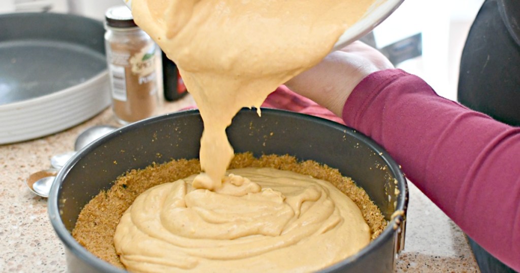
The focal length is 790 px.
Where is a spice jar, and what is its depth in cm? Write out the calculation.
Position in the image: (130, 66)
Opposite edges: (121, 5), (138, 119)
Apparent size = √((138 - 121)² + (119 - 5)²) = 115 px
Physical size ≈ 12.9 cm
Distance from the camera = focal length · physical size / apparent size = 790 · 12.9 / 115 = 88.6 cm
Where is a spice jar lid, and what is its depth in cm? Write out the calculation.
Position in the image: (120, 17)
Opposite edges: (105, 14), (136, 25)
Apparent size = √((136 - 105)² + (25 - 14)²) = 33 px
Physical size ≈ 3.6 cm
Distance from the camera = focal length · physical size / apparent size = 790 · 3.6 / 33 = 86.2 cm
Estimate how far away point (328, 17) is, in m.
0.634
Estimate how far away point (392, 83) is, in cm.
70.4
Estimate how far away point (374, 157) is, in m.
0.682
